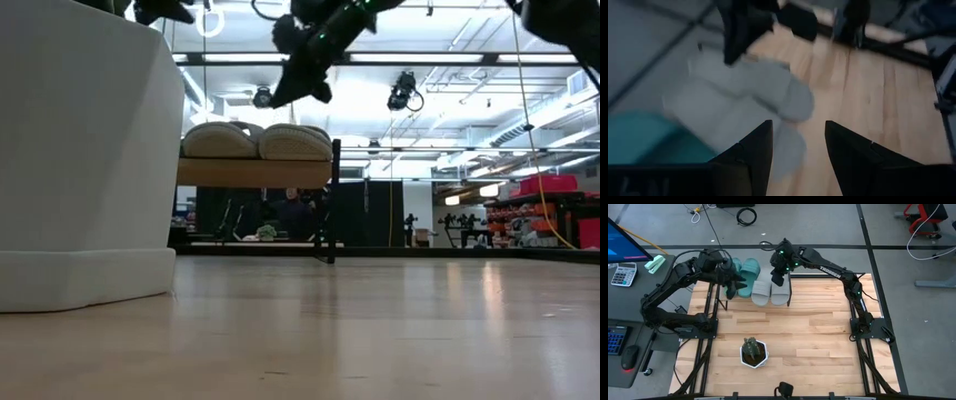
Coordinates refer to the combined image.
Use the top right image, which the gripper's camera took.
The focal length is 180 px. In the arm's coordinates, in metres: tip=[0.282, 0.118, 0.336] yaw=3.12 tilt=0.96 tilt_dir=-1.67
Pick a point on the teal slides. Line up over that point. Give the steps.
Teal slides: pixel (640, 135)
Going straight down, the gripper lands at: (777, 182)
Error right in the picture ≈ -0.188 m
Error up in the picture ≈ 0.047 m
Picture right, in the arm's axes = (cos(yaw), sin(yaw)) = (cos(3.12), sin(3.12)) = (-1.000, 0.022)
Picture up, in the arm's axes = (-sin(yaw), cos(yaw)) = (-0.022, -1.000)
Move = error right · picture right + error up · picture up = -0.188 · (-1.000, 0.022) + 0.047 · (-0.022, -1.000) = (0.187, -0.051) m
New position = tip + move = (0.282, 0.118) + (0.187, -0.051) = (0.469, 0.067) m
Distance to move = √(0.187² + (-0.051)²) = 0.194 m
Lined up before moving (within 0.02 m)? 0.194 ≥ 0.02, so no
